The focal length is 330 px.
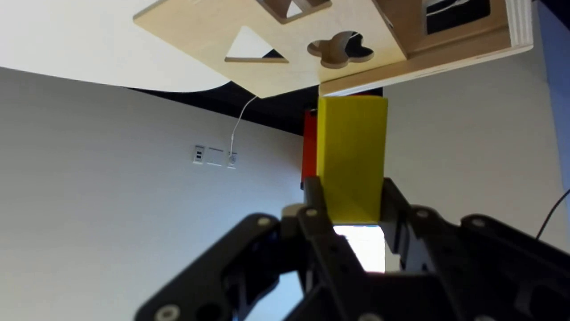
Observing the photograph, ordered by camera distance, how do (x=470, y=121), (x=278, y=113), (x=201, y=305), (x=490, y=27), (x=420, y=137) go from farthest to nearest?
1. (x=278, y=113)
2. (x=420, y=137)
3. (x=470, y=121)
4. (x=490, y=27)
5. (x=201, y=305)

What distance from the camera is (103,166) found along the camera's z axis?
192.1cm

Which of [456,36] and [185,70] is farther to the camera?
[185,70]

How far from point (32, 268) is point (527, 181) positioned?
2.27 meters

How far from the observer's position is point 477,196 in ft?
3.93

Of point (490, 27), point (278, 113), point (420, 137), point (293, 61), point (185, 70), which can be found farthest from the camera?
point (278, 113)

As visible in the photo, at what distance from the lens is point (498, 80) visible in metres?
1.25

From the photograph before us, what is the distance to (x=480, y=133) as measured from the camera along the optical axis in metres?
1.25

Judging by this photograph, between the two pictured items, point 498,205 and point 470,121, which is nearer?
point 498,205

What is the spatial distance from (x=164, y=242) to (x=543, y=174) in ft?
6.39

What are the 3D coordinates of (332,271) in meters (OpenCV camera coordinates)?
(0.012, 0.030, 0.088)

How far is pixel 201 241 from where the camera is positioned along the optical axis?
2178 mm

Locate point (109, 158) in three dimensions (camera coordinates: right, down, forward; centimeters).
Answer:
(-105.8, -1.7, 194.4)

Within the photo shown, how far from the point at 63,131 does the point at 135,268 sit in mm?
889

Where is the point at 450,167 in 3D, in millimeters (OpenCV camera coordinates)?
(658, 25, 1317)

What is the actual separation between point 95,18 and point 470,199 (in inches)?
49.85

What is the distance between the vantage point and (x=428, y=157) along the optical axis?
1417 millimetres

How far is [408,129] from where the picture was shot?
1533mm

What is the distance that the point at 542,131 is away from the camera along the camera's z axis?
42.72 inches

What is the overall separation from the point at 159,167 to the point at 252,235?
2.14 metres

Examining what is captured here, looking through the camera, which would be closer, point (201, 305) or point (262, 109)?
point (201, 305)

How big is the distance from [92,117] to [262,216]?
2140 millimetres

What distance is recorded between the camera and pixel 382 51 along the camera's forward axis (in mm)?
219
